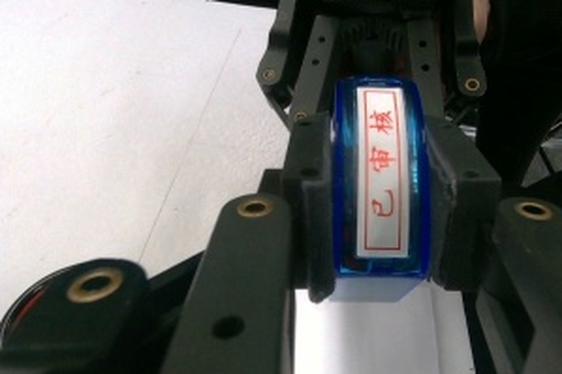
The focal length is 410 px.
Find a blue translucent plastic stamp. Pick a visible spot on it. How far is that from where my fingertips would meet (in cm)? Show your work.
Where the fingertips would meet: at (361, 170), depth ≈ 10.8 cm
Blue translucent plastic stamp: at (380, 179), depth ≈ 9.6 cm
Forward = object depth - fingertip depth = 9.6 - 10.8 = -1.2 cm
Right of the fingertips ≈ 0.4 cm
Down from the fingertips ≈ 0.3 cm
Straight-line distance = √(forward² + right² + down²) = √((-1.2)² + 0.4² + 0.3²) = 1.3 cm
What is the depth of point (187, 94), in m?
0.356
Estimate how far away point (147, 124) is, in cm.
32.4
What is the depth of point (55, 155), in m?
0.291
